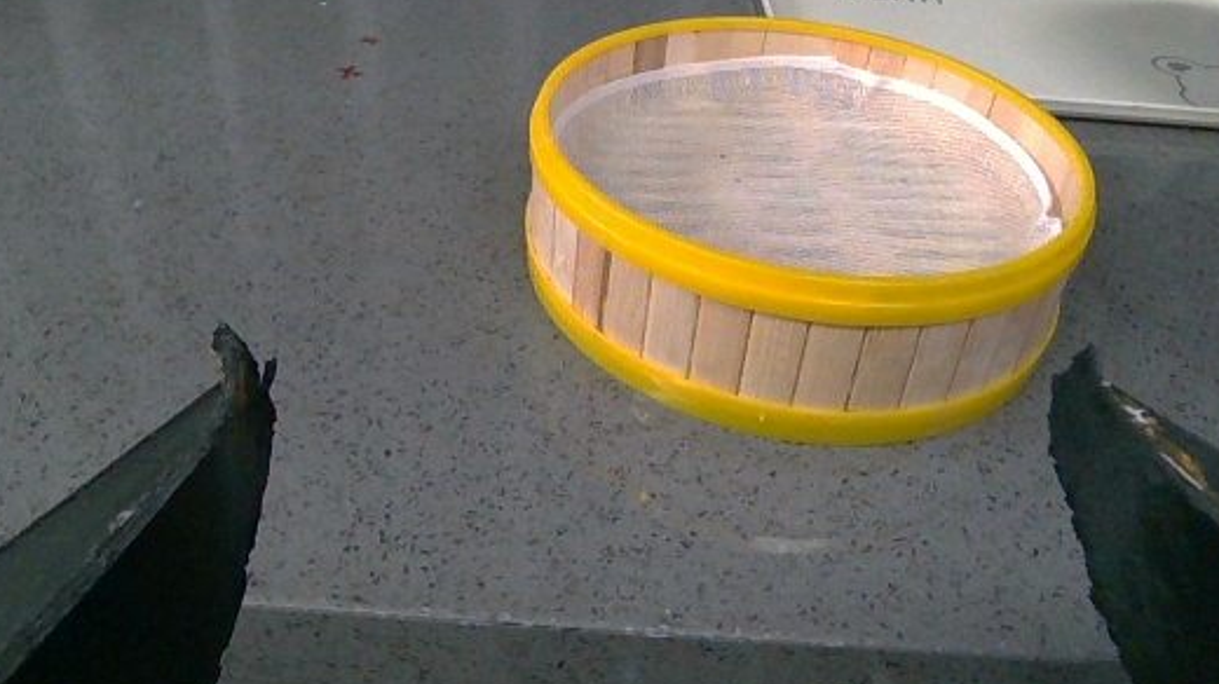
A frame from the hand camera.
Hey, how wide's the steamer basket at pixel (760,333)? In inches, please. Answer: 7.2 inches
